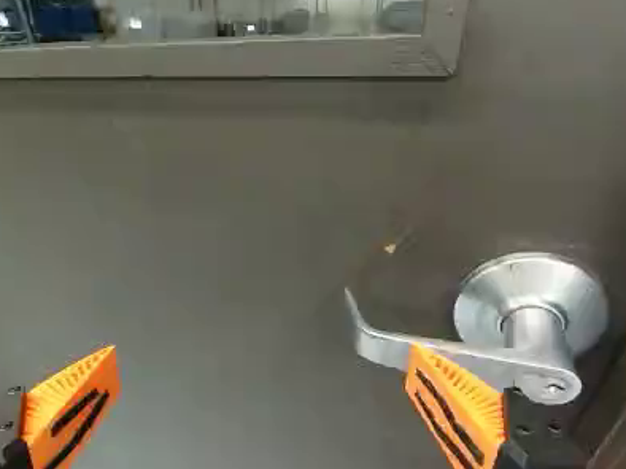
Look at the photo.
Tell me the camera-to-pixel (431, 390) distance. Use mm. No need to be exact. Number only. 162
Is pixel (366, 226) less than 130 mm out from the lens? No
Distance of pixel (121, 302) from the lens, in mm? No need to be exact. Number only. 346
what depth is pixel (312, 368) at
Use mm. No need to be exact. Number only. 321
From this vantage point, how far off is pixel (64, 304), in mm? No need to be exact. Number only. 371
